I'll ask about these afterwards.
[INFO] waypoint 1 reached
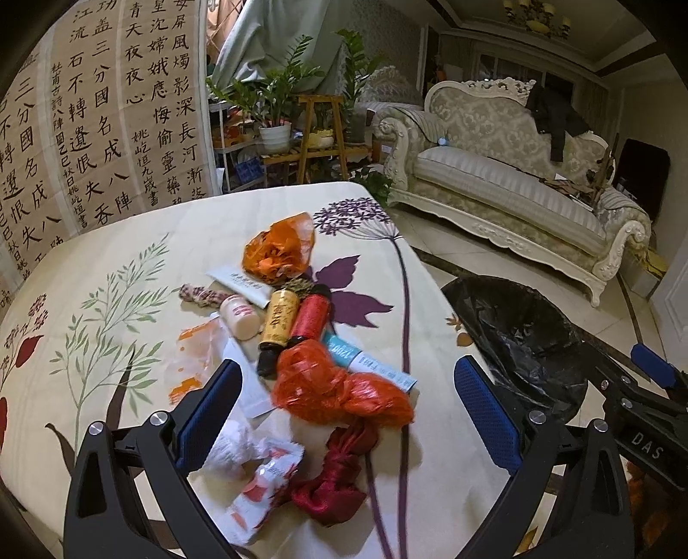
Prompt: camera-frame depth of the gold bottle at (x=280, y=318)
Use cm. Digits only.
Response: 18.9

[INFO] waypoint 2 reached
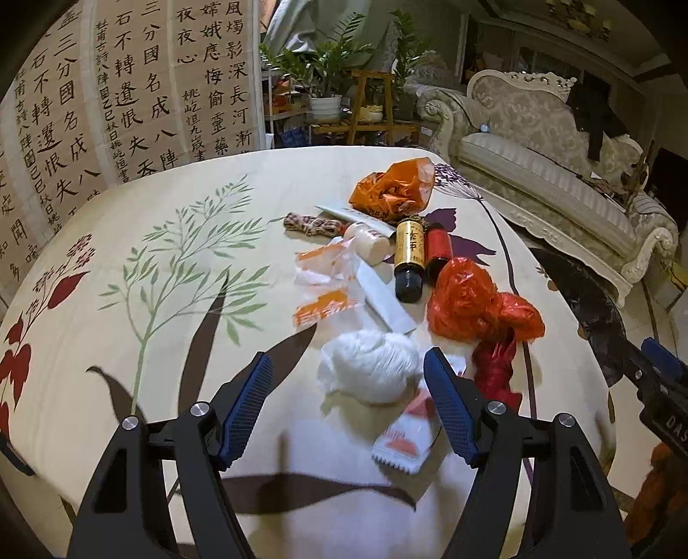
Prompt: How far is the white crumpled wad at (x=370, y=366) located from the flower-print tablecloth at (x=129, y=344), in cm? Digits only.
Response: 17.8

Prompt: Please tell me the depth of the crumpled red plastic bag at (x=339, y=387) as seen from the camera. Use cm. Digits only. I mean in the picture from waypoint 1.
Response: 13.7

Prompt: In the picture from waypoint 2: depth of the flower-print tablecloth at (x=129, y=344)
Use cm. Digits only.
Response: 14.7

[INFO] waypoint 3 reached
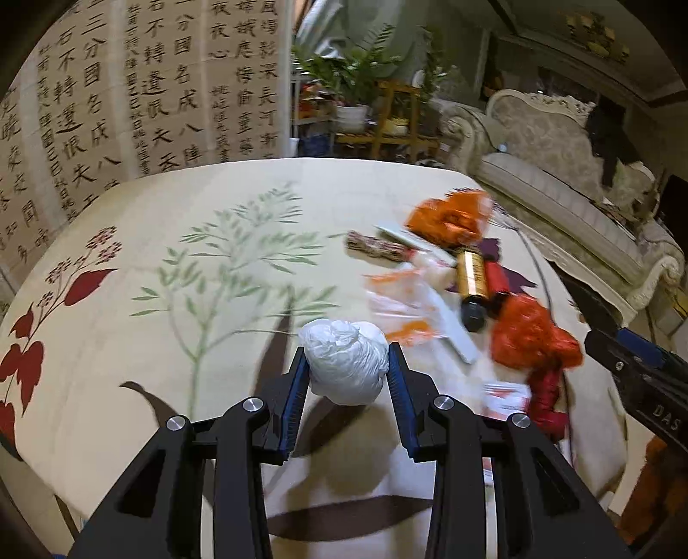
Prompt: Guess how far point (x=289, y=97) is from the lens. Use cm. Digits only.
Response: 81.8

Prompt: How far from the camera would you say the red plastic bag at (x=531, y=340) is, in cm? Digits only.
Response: 13.6

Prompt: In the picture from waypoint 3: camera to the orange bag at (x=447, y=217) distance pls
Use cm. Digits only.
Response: 23.7

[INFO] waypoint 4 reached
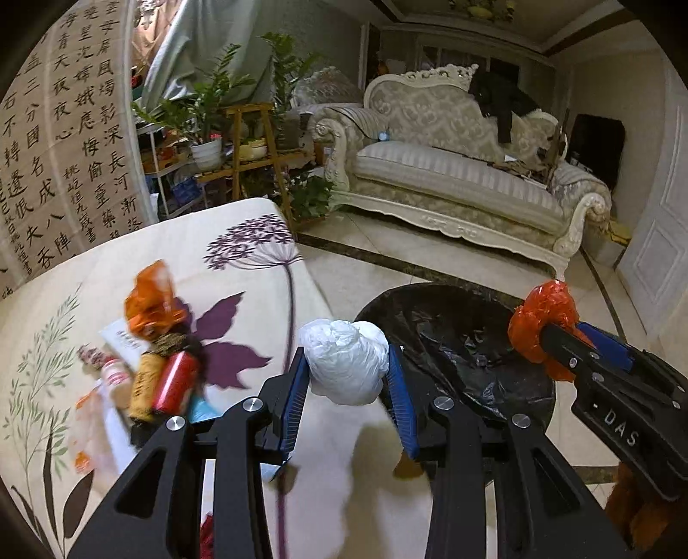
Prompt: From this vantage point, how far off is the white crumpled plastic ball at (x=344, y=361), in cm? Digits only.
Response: 10.2

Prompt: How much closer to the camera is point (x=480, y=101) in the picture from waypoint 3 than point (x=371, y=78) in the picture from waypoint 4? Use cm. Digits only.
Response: 46.9

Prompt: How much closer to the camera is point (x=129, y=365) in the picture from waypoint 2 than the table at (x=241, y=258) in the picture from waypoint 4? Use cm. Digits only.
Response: 13.6

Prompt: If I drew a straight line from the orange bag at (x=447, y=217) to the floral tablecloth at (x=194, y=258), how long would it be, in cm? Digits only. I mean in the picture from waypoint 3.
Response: 24.8

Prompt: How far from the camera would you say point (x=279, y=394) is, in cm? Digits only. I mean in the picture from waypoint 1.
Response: 13.2

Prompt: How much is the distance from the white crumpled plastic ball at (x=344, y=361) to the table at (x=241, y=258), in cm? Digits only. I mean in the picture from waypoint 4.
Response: 21.5

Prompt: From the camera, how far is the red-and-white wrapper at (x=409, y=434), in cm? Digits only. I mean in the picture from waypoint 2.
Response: 11.0

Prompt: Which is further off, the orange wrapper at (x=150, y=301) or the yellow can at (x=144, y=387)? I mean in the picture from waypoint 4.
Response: orange wrapper

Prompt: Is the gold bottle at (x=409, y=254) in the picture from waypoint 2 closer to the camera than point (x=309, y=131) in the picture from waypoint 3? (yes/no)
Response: Yes.

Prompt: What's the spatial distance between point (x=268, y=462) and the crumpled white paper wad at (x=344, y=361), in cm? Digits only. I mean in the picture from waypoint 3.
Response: 4.9

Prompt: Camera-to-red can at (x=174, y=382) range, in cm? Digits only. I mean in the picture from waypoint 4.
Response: 13.6

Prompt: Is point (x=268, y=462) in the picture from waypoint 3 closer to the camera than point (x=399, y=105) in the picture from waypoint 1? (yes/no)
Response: Yes.

